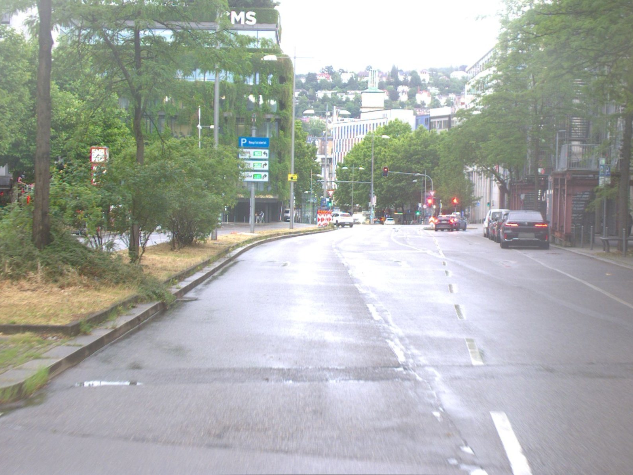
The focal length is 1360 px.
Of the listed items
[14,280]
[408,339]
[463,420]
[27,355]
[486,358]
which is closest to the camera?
[463,420]

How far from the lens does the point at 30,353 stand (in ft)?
44.8

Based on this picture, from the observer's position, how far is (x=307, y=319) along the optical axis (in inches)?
782

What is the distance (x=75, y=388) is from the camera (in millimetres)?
12191

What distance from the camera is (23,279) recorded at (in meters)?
21.0

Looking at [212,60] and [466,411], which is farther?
[212,60]

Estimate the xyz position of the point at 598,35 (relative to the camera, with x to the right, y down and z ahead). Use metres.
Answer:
(7.01, -4.98, 33.62)

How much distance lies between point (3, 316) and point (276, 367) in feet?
14.6

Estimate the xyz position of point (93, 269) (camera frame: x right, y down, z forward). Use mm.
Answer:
(-3574, 510, 21710)

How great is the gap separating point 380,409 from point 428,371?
282 centimetres

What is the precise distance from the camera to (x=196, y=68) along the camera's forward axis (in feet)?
103

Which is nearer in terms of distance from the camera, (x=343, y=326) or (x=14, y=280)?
(x=343, y=326)

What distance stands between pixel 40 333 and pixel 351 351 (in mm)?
3496

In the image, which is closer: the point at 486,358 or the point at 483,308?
the point at 486,358

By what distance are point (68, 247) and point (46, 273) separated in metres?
0.96

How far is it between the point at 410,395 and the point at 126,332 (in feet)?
18.9

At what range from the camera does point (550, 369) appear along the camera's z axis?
13.8m

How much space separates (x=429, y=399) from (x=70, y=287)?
10.5 meters

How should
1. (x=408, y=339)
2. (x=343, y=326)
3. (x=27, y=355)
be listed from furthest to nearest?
(x=343, y=326)
(x=408, y=339)
(x=27, y=355)

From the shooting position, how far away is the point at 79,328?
1526cm

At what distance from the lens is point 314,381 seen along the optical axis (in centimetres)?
1276

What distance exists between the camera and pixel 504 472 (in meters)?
8.19

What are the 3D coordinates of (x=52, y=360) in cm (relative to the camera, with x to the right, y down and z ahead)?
(-258, 119, 1328)
